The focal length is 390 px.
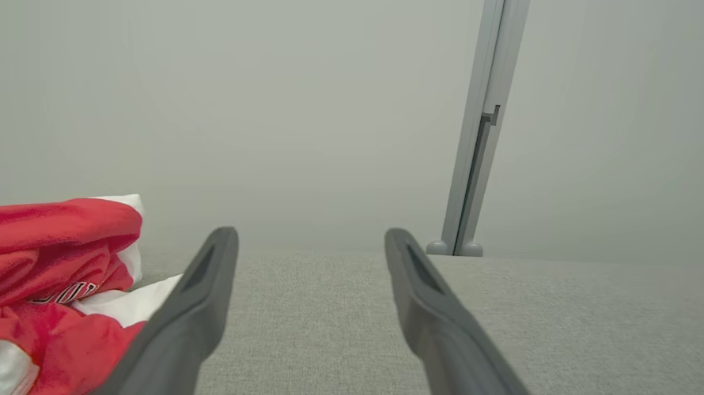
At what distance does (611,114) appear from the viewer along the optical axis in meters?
0.685

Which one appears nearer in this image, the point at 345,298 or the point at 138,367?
the point at 138,367

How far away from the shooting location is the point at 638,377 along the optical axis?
0.944 ft

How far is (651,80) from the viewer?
667 millimetres

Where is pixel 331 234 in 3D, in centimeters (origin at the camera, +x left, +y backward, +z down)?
(3.9, -75.1, 7.3)

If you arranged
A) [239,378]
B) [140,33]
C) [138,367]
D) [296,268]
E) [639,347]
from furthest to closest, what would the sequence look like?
[140,33] > [296,268] > [639,347] > [239,378] > [138,367]

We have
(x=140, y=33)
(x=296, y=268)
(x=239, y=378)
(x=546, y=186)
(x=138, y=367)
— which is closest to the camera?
(x=138, y=367)

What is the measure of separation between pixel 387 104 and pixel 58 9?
559mm

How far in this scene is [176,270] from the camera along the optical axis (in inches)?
15.52

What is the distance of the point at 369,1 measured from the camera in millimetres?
611

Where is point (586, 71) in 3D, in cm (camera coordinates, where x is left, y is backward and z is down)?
(-38.3, -66.0, -20.6)

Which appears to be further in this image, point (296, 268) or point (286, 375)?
point (296, 268)

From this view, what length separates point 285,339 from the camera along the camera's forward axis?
29.8 cm

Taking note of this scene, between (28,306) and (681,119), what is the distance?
0.929m

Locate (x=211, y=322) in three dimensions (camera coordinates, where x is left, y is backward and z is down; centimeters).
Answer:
(2.9, -7.8, 2.6)

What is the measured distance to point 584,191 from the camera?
0.738 meters

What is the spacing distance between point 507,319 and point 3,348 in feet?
1.195

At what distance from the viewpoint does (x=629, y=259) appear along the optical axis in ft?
2.600

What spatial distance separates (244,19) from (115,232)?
44.2 centimetres

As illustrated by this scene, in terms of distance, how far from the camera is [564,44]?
64.4cm

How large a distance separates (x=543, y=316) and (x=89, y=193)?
76.6cm

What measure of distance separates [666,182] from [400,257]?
85.4 cm

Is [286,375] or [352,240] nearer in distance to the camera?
[286,375]
